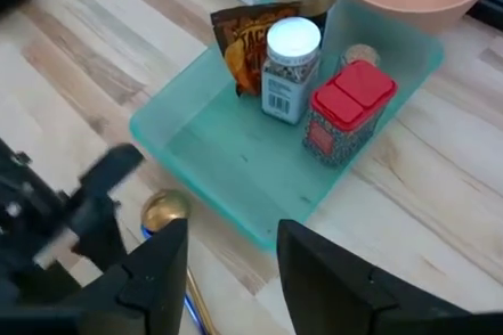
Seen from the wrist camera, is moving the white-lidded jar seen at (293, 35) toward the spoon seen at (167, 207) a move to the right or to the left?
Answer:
Left
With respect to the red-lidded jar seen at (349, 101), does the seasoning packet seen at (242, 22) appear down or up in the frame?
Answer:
Up
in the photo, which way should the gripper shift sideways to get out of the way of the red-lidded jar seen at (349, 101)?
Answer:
Left
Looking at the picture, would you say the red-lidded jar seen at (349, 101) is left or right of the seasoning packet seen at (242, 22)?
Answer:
Right
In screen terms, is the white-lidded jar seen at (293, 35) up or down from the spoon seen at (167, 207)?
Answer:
Up
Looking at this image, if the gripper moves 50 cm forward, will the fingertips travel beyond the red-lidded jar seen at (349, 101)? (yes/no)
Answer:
Yes
